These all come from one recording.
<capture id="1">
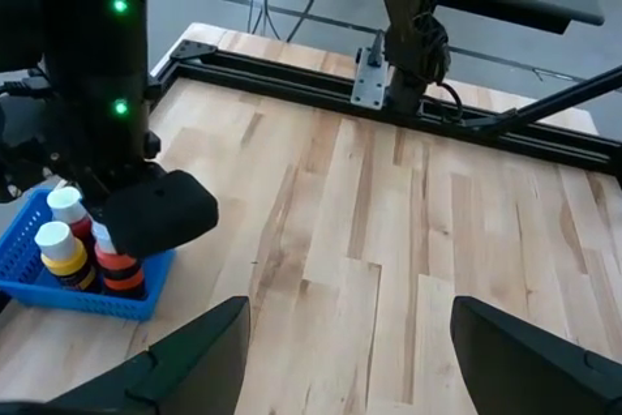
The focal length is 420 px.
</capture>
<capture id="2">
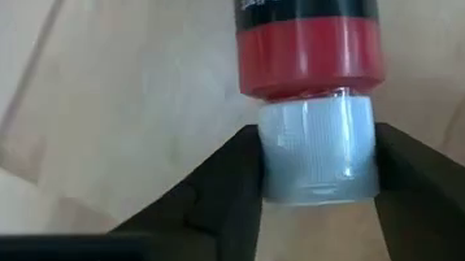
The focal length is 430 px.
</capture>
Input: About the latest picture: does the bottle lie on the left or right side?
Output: right
